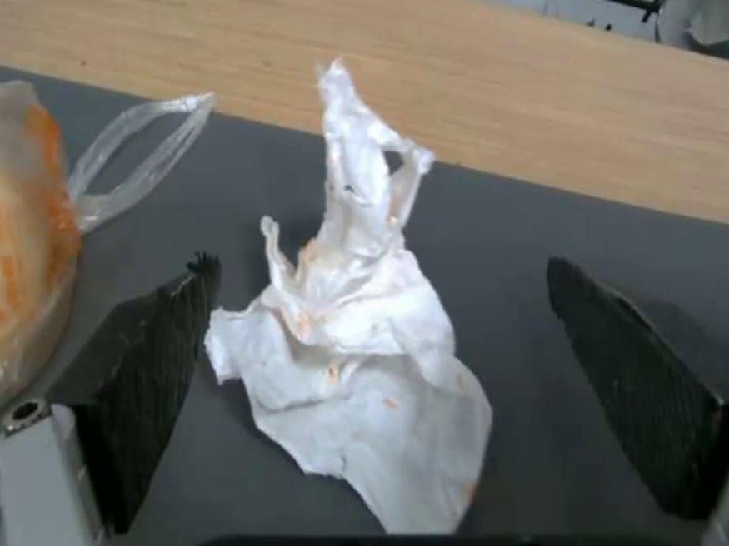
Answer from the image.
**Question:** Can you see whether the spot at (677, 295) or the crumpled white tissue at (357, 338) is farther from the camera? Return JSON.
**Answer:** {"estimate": "spot at (677, 295)"}

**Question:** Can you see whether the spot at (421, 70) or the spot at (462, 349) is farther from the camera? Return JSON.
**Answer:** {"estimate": "spot at (421, 70)"}

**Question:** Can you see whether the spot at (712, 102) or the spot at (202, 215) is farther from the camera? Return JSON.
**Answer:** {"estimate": "spot at (712, 102)"}

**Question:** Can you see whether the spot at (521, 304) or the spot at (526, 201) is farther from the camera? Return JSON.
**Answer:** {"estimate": "spot at (526, 201)"}

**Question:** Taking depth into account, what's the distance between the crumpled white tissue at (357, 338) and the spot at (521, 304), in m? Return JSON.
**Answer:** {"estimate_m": 0.095}

